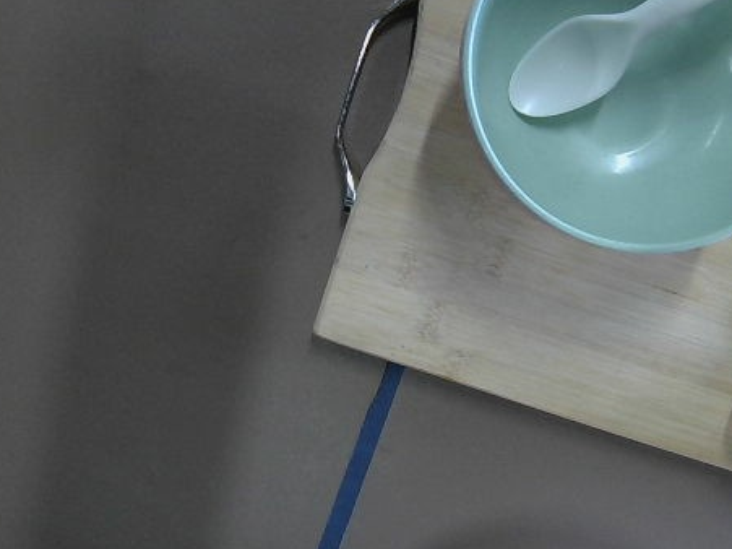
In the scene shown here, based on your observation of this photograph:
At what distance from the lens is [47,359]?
0.36 metres

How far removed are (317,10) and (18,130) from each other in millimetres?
146

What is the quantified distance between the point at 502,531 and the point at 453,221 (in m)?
0.15

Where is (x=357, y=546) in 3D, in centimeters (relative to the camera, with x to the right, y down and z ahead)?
(-0.4, 13.2, 36.8)

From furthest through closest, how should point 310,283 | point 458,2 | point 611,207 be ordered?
point 310,283 > point 458,2 > point 611,207

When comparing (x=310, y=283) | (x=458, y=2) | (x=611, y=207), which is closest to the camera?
(x=611, y=207)

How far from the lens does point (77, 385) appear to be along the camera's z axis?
363 millimetres

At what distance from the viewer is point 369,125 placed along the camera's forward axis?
346 millimetres

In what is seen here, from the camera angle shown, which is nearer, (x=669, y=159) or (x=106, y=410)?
(x=669, y=159)

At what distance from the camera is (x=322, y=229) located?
351 mm

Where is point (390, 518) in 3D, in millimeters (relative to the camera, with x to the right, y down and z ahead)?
(12, 118, 365)

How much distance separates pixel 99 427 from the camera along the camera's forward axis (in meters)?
0.36

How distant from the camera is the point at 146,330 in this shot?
1.178 feet

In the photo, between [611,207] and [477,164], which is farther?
[477,164]

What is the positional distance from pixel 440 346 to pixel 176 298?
12.5 centimetres

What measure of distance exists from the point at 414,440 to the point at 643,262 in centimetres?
13.7

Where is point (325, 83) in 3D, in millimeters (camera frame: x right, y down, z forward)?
(-18, -87, 344)

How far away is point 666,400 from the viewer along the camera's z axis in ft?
1.14

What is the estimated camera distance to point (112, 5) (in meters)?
0.34

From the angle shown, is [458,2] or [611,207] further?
[458,2]

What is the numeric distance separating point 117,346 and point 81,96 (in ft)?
0.38

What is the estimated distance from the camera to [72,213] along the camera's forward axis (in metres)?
0.35

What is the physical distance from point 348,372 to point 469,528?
97mm
